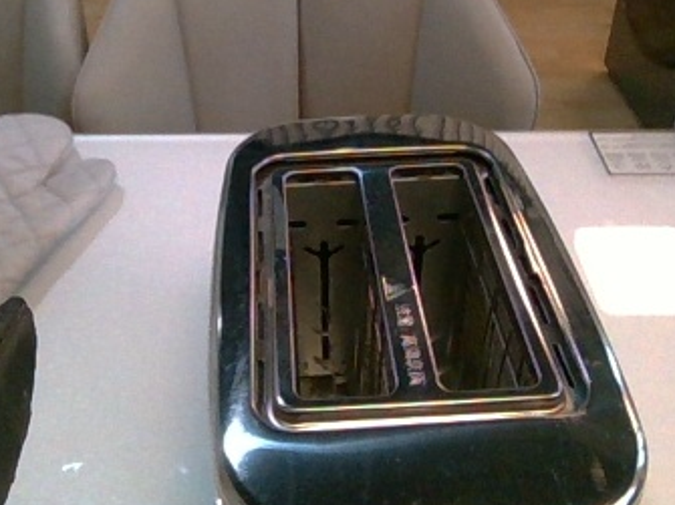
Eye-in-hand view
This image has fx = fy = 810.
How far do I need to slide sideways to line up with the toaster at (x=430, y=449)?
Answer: right by 36 millimetres
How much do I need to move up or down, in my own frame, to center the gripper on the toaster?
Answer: down by 149 millimetres
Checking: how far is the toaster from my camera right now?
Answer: 265 millimetres
